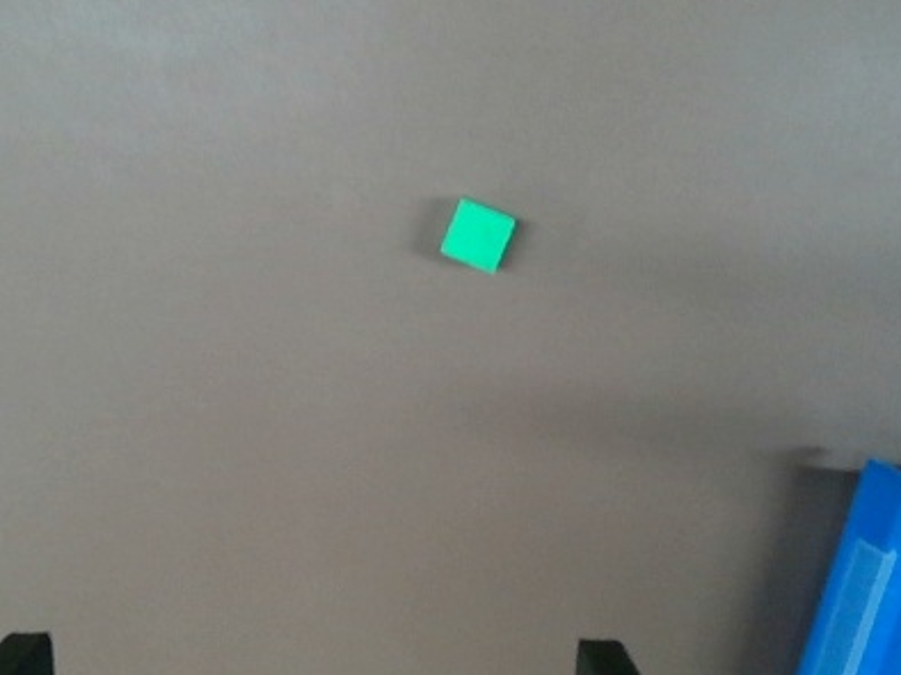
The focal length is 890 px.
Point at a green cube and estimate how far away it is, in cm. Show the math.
Pixel: (481, 234)
Edge pixels: (451, 225), (506, 247)
Apparent size = √((506 − 451)² + (247 − 225)²) = 59 px
Real size ≈ 3.7 cm
Distance = focal length × real size ÷ apparent size = 890 × 3.7 ÷ 59 = 55.8 cm
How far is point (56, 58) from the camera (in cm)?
57.1
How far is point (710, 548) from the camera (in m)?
0.607
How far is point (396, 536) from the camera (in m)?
0.625
